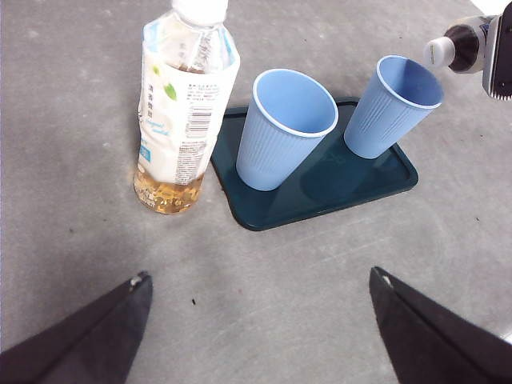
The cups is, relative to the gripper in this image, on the right.
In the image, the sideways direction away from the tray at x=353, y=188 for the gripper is left.
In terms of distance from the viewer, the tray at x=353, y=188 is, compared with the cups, farther.
